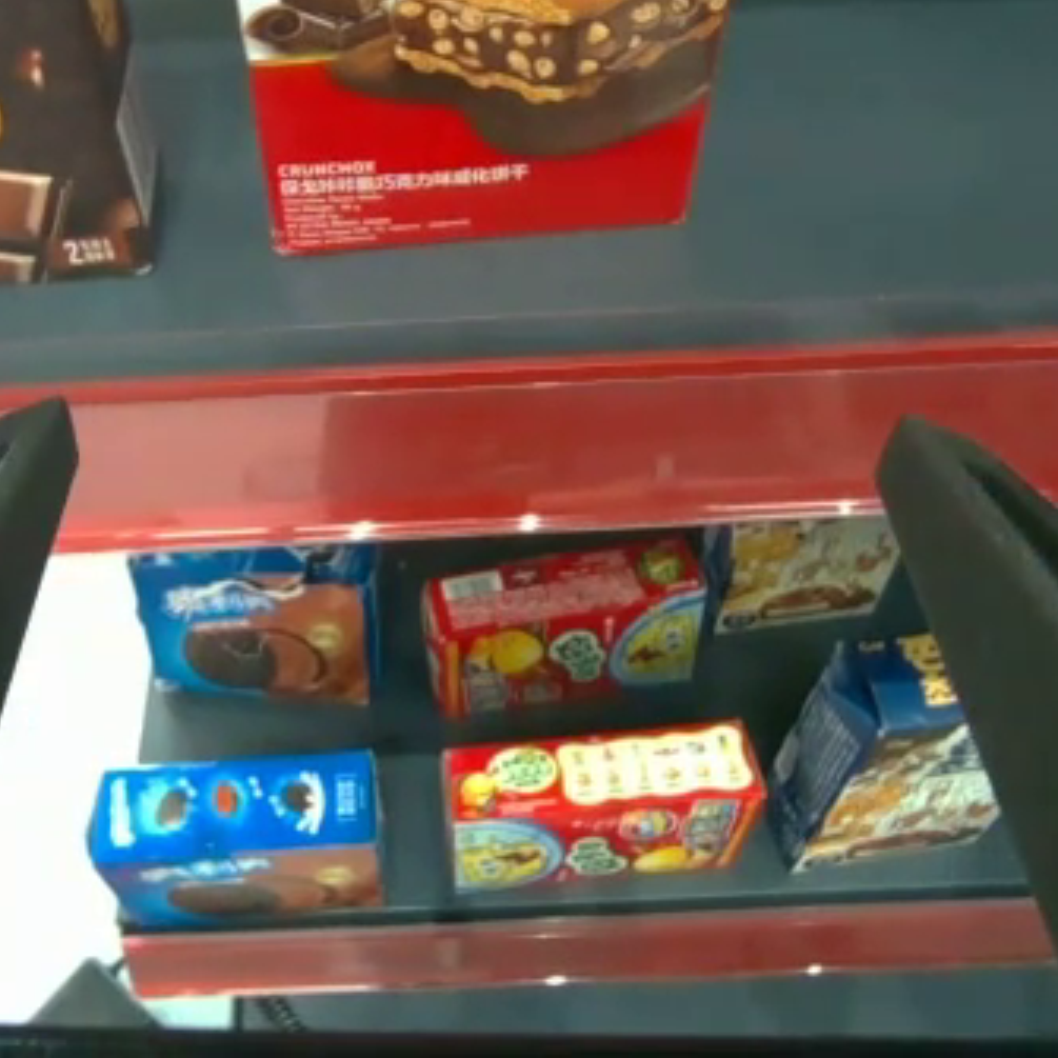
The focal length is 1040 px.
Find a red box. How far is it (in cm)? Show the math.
Location: (601, 803)
Opposite edges: (451, 822), (763, 790)
Span in the image = √((763 - 451)² + (822 - 790)²) = 314 px
Real span ≈ 14.5 cm
Depth = focal length × real span / span in the image = 1040 × 14.5 / 314 = 48.0 cm
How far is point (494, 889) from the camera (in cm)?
52.7
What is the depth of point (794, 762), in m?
0.51
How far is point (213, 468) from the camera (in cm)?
23.5
